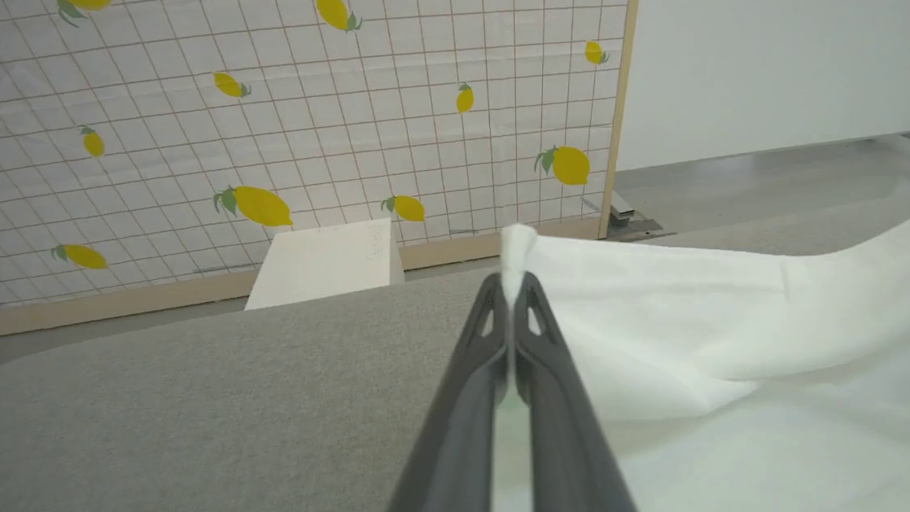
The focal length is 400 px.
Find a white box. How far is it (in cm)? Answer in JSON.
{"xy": [323, 260], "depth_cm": 70.9}
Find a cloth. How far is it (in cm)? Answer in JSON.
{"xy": [710, 320], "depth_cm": 19.2}
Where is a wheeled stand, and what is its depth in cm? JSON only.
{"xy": [793, 59], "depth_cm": 97.3}
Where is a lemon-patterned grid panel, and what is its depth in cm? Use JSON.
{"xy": [303, 101], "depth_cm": 64.3}
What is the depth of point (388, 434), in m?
0.209
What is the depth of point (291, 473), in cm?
19.6
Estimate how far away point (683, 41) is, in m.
0.887
